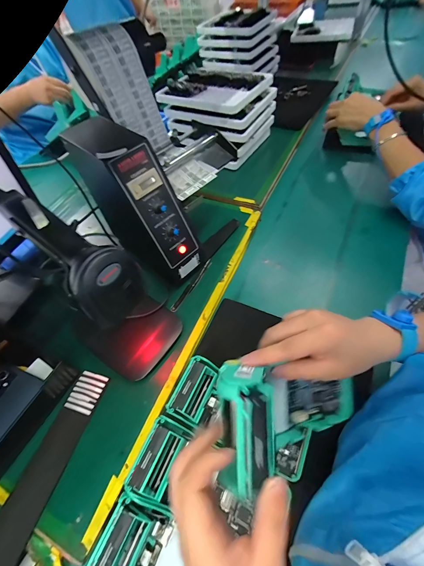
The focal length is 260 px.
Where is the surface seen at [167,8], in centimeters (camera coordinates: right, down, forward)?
(-26.6, -163.6, 155.2)

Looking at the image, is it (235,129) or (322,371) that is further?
(235,129)

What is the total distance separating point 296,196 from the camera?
58.1cm

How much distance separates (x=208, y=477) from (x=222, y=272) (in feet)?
1.169

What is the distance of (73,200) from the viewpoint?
628mm

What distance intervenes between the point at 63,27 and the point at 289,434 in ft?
7.312

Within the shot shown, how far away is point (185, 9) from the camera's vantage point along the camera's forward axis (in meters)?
1.532

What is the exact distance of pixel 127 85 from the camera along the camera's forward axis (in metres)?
0.380

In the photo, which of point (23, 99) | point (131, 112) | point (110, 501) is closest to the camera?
point (110, 501)

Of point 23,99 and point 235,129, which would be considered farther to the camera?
point 23,99

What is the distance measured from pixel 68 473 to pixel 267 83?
2.609 ft

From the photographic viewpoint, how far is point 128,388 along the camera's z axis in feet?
1.236

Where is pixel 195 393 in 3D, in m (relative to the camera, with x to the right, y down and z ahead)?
(-0.020, 0.133, 0.315)

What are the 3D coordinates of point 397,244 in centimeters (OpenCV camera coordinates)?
(40.5, -8.3, 57.2)

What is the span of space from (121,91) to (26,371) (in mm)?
425

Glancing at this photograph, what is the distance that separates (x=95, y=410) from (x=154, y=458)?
0.135m

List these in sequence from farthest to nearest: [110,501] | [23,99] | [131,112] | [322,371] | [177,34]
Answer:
[177,34] > [23,99] > [131,112] > [110,501] > [322,371]

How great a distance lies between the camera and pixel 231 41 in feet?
2.438

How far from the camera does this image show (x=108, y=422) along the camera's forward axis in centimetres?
36.0

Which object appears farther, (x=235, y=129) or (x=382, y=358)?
(x=235, y=129)

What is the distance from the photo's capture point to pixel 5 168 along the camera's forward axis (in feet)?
1.359

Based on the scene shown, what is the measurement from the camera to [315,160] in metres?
0.636

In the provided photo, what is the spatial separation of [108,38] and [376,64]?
71.1 centimetres
